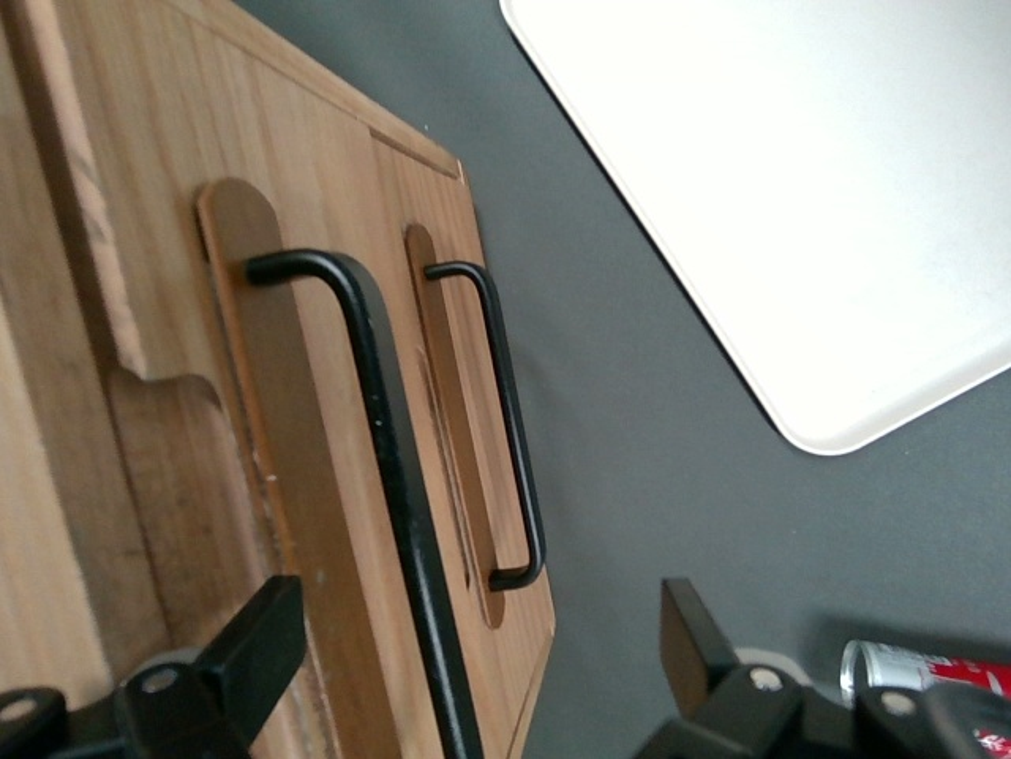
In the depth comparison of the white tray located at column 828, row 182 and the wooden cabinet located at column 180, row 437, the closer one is the wooden cabinet.
